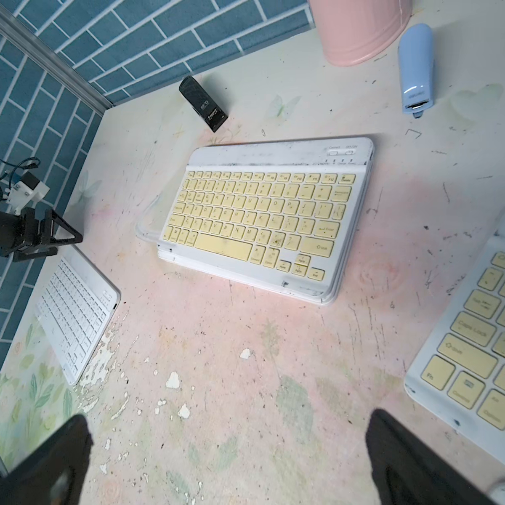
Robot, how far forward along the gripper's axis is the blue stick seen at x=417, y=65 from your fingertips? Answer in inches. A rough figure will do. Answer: About 9 inches.
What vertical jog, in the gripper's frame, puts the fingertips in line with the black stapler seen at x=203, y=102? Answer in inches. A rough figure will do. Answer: Up: 4 inches.
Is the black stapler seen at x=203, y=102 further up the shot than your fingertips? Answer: Yes.
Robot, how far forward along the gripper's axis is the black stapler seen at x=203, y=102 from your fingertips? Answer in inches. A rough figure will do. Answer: About 16 inches.
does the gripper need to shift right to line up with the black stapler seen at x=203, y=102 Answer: No.
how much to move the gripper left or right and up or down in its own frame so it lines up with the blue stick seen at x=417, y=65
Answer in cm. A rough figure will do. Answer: Right: 17 centimetres; up: 12 centimetres.
